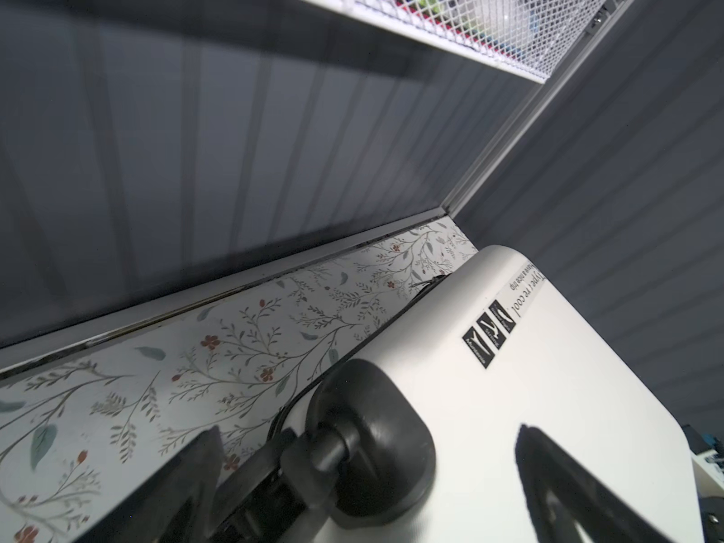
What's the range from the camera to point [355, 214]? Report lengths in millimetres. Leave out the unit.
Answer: 555
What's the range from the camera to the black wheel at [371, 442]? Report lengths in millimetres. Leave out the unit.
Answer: 164
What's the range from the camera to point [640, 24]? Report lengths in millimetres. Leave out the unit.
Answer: 493
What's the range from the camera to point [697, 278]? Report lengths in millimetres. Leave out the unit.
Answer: 529
